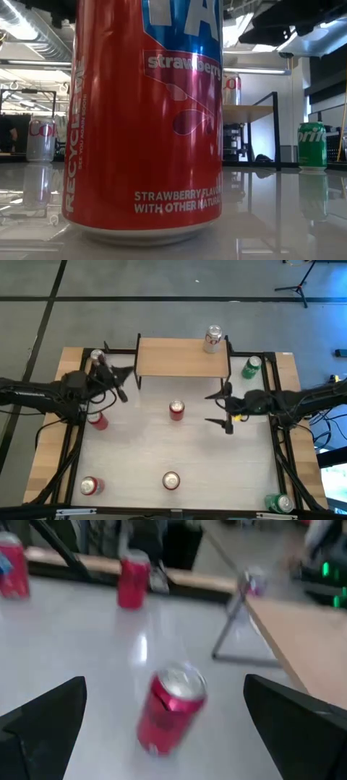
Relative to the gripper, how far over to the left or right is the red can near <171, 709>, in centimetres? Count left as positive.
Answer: -1.9
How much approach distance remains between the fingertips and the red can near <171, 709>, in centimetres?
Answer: 11.0
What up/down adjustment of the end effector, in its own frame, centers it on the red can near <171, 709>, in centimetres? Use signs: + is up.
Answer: -8.9
